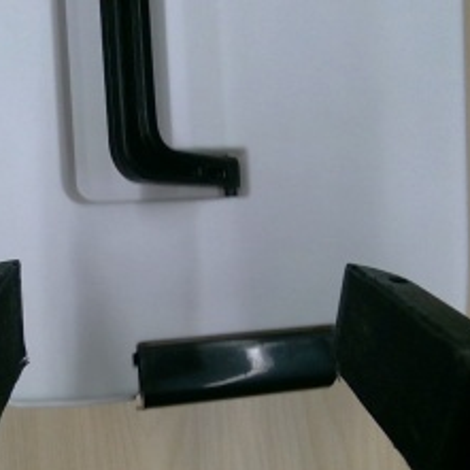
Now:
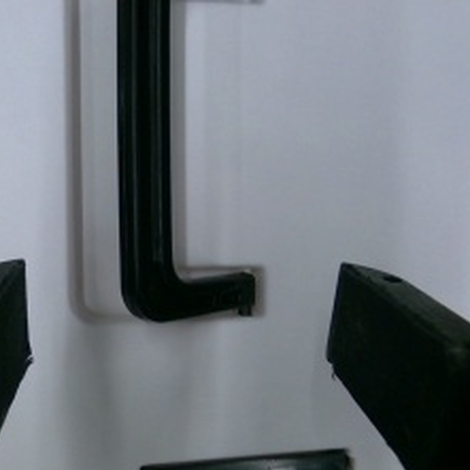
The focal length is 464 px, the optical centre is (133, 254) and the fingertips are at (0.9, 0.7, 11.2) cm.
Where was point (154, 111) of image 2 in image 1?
out of view
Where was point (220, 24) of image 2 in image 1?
out of view
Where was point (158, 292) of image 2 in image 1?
[146, 155]
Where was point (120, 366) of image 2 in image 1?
[113, 246]
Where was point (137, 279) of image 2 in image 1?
[125, 147]
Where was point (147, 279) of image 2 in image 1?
[135, 147]
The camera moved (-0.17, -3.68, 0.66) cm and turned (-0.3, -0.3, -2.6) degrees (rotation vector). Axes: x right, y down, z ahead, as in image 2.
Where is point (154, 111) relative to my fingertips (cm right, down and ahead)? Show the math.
In image 1: out of view, so can't triangulate
Estimated depth ~ 12.4 cm
Right of the camera = (x - centre x) * depth / focal length = (154 - 133) * 12.4 / 464 = 0.6 cm
Down from the camera = (y - centre y) * depth / focal length = (111 - 254) * 12.4 / 464 = -3.8 cm
Offset = (right, down, depth) - fingertips = (0.6, -3.8, 12.4) - (0.9, 0.7, 11.2) = (-0.3, -4.5, 1.2) cm
Would the fingertips close on that exact spot? no
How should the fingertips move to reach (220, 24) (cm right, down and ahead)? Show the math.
In image 1: out of view, so can't triangulate
Estimated depth ~ 13.7 cm
Right of the camera = (x - centre x) * depth / focal length = (220 - 133) * 13.7 / 464 = 2.6 cm
Down from the camera = (y - centre y) * depth / focal length = (24 - 254) * 13.7 / 464 = -6.8 cm
Offset = (right, down, depth) - fingertips = (2.6, -6.8, 13.7) - (0.9, 0.7, 11.2) = (1.7, -7.5, 2.5) cm
Would the fingertips close on that exact spot? no
